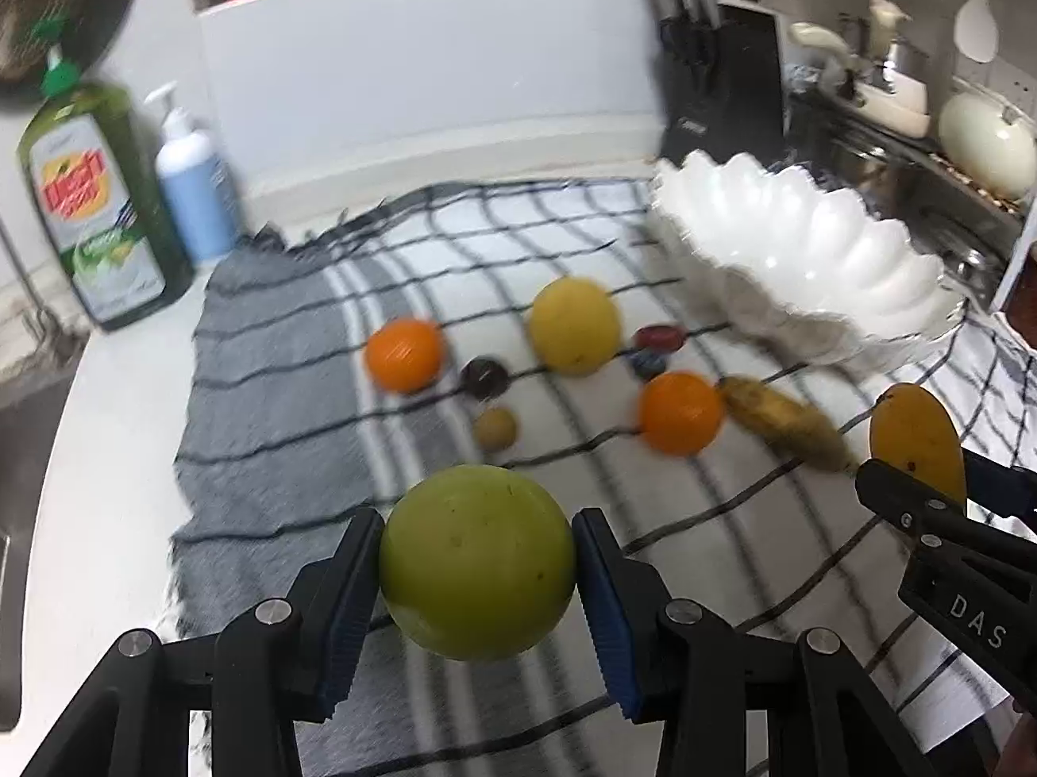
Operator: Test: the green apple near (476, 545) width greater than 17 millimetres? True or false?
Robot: True.
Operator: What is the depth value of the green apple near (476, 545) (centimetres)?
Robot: Relative to the camera, the green apple near (476, 545) sits at a depth of 9.2 centimetres.
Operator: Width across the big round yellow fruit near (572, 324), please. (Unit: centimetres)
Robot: The estimated width of the big round yellow fruit near (572, 324) is 5.3 centimetres.
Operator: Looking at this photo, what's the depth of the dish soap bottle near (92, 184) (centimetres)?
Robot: From the lens, the dish soap bottle near (92, 184) is about 27.1 centimetres away.
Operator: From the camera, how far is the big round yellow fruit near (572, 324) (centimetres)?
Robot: From where the picture was taken, the big round yellow fruit near (572, 324) is about 26.1 centimetres away.
